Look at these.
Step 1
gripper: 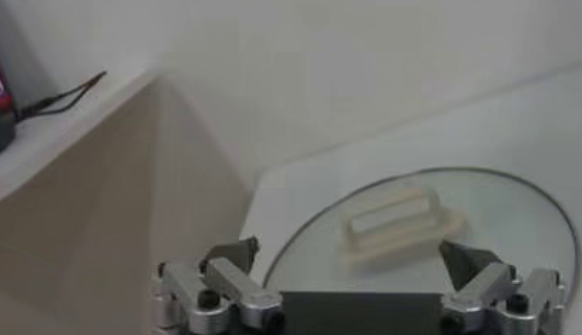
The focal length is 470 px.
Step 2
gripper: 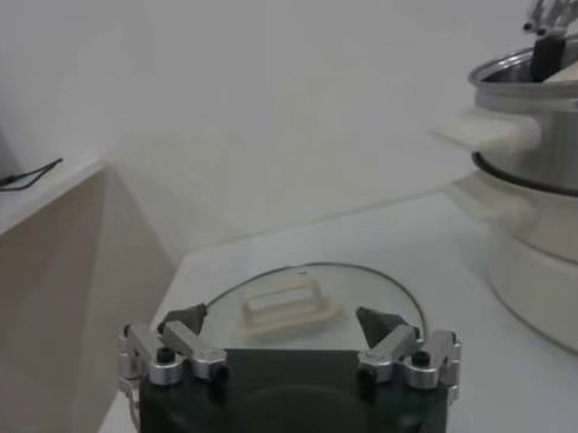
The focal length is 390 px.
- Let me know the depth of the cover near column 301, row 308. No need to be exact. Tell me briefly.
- About 0.40 meters.
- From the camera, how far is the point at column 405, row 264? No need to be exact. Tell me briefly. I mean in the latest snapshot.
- Close to 0.50 meters.
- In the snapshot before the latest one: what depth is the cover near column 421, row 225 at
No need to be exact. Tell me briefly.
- Around 0.39 meters.
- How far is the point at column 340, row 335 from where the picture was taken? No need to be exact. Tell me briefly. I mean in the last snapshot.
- 0.40 meters.
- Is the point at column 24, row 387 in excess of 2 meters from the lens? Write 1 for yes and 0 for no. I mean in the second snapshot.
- 0
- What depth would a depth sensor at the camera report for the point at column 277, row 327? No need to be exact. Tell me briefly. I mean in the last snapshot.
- The depth is 0.40 meters.
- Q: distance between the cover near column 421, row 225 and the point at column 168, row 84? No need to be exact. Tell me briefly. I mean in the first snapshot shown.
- About 0.44 meters apart.
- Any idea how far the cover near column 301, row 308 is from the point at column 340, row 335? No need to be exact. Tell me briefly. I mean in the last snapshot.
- About 0.05 meters.
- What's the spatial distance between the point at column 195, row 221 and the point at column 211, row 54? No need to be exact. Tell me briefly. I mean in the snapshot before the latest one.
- Looks like 0.28 meters.
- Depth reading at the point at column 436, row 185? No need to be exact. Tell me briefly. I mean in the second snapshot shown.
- The point at column 436, row 185 sits about 0.65 meters away.
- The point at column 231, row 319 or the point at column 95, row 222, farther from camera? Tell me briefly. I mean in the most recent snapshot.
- My answer is the point at column 95, row 222.
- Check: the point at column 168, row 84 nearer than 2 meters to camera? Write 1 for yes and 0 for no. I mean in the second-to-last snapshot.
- 1
